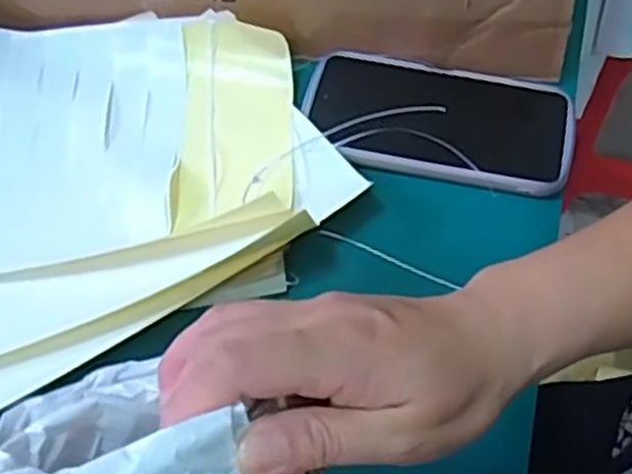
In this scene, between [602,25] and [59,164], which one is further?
[602,25]

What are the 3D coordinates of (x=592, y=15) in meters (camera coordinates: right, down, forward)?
(0.344, -0.275, 0.915)

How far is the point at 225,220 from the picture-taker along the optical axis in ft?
1.434

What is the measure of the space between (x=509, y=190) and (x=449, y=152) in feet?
0.145

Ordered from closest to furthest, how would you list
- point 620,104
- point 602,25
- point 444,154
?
1. point 444,154
2. point 602,25
3. point 620,104

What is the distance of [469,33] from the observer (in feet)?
1.631

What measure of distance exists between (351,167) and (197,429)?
0.260 meters

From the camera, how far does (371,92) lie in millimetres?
503

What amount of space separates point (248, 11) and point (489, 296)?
302 millimetres

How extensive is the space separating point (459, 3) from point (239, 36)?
144mm

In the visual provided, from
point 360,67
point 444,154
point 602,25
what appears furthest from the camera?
point 602,25

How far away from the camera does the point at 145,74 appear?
1.688 ft

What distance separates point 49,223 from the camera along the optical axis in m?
0.479

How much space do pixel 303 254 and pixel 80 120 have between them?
0.170 m

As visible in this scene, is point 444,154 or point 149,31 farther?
point 149,31

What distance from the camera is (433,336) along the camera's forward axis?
0.262 meters

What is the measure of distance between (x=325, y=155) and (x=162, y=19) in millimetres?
148

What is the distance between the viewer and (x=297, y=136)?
19.32 inches

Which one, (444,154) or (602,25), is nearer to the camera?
(444,154)

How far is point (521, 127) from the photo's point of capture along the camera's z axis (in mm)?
478

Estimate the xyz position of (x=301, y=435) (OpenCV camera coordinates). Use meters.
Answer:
(-0.004, 0.063, 0.251)

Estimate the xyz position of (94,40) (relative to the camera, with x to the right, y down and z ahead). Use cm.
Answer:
(-14.4, -13.1, 53.4)

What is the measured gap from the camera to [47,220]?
0.480 m
